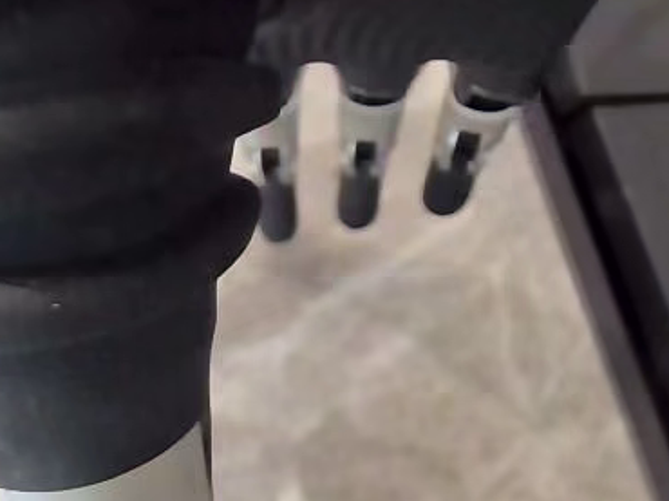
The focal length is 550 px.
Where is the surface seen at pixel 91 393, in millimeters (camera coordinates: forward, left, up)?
(58, 26, -15)

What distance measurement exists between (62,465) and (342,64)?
78mm

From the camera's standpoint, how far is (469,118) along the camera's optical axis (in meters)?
0.137

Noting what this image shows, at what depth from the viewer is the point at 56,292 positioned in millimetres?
51

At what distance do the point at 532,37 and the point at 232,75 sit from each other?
0.058 meters

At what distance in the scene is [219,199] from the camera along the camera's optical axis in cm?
6.1

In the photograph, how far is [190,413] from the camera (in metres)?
0.069

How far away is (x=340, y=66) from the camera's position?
0.336ft

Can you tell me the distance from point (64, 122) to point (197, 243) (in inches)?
0.73

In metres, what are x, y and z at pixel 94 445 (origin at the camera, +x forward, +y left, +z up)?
(0.061, 0.027, -0.022)

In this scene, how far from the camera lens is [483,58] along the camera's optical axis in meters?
0.098

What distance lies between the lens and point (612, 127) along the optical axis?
0.303 meters

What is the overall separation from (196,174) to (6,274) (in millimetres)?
20

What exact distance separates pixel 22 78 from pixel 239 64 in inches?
0.86

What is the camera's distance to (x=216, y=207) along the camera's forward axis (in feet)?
0.200

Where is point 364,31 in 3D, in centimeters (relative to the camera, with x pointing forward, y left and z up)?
(8.7, -0.5, 3.4)

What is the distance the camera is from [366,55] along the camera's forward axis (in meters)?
0.097

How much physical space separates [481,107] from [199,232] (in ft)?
0.300
